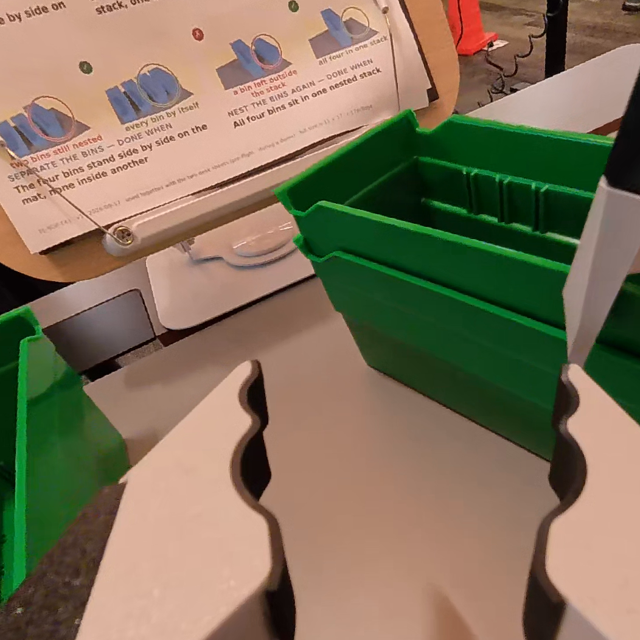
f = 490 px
Camera-to-pixel (132,457) range? [centimeters]
Pixel (132,457) lies at roughly 34.5 cm from the camera.
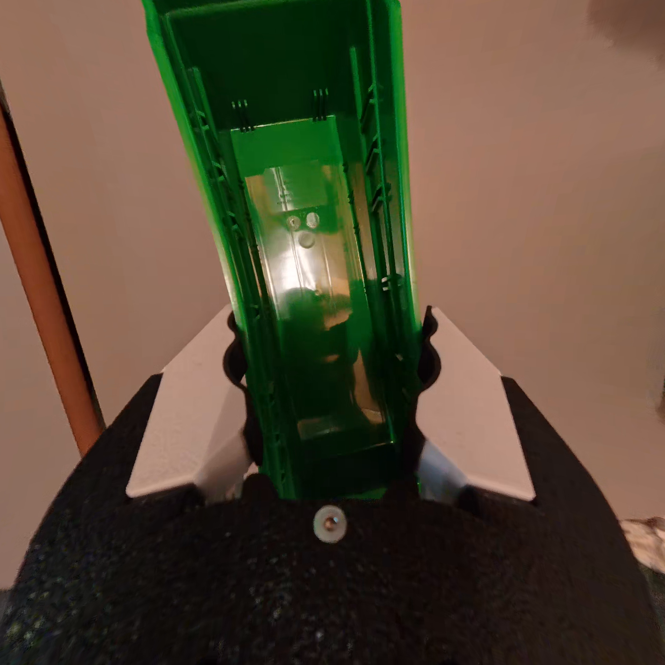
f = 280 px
Camera-to-pixel (295,439) range? [centimeters]
Pixel (295,439) lies at roughly 20.7 cm from the camera.
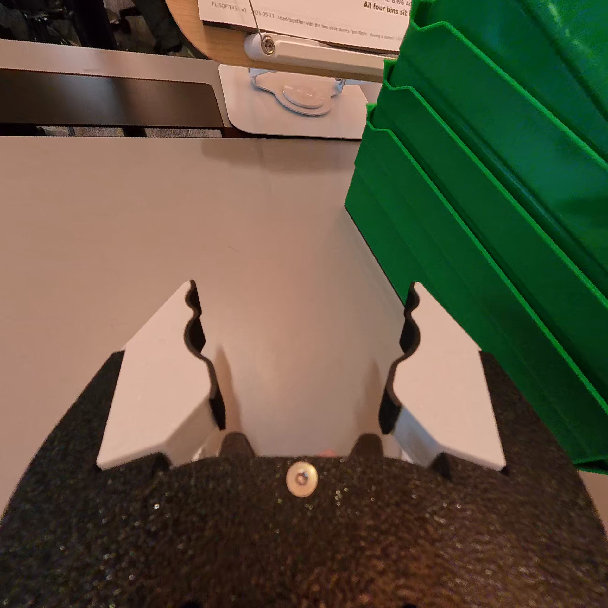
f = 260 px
Camera-to-pixel (496,355) range? [centimeters]
Pixel (496,355) lies at roughly 17.7 cm from the camera.
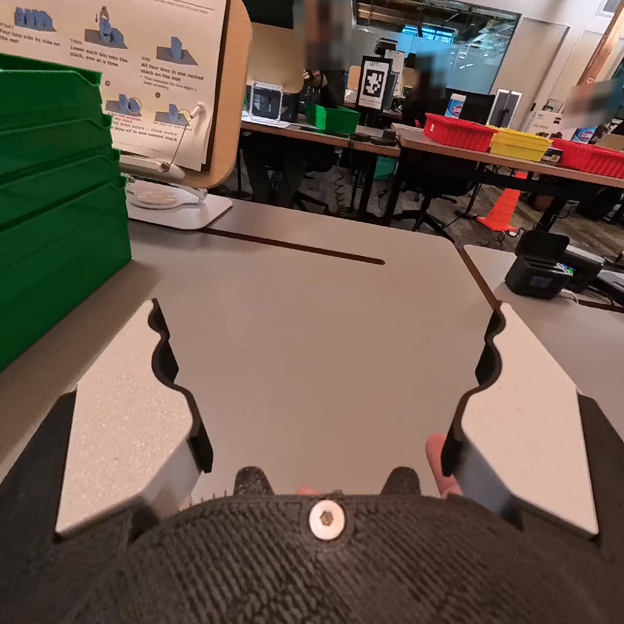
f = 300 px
Camera-to-pixel (191,24) range? [centimeters]
Pixel (191,24) lies at roughly 37.4 cm from the camera.
